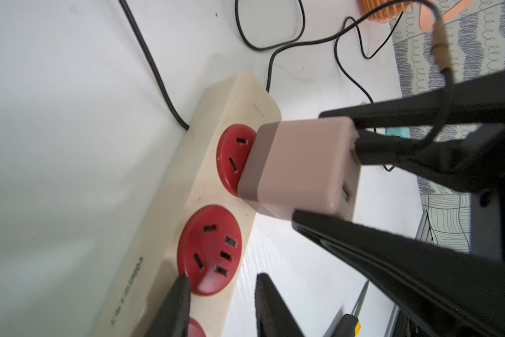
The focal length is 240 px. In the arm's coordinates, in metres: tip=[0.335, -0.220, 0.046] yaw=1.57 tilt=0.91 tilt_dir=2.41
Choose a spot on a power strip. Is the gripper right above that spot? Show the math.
Power strip: at (236, 101)
Going straight down, the gripper lands at: (211, 281)
Error right in the image ≈ 0.017 m
Error up in the image ≈ 0.080 m
Image right, in the arm's axes = (cos(yaw), sin(yaw)) = (cos(1.57), sin(1.57)) = (0.001, 1.000)
Image up, in the arm's axes = (-sin(yaw), cos(yaw)) = (-1.000, 0.001)
Move = error right · image right + error up · image up = 0.017 · (0.001, 1.000) + 0.080 · (-1.000, 0.001) = (-0.080, 0.017) m
Target = tip + move = (0.335, -0.220) + (-0.080, 0.017) = (0.255, -0.203) m
Length of the move = √((-0.080)² + 0.017²) = 0.082 m
Lined up (within 0.02 m)? 0.082 ≥ 0.02, so no
